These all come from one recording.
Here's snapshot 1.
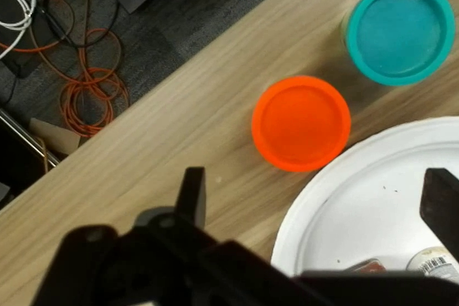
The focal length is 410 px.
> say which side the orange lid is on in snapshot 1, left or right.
right
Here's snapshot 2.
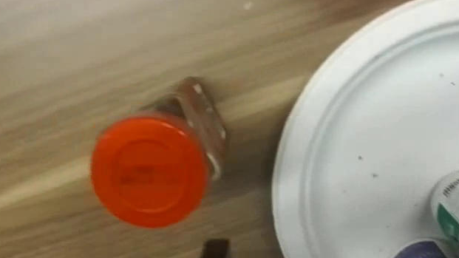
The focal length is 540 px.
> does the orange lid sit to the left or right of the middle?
left
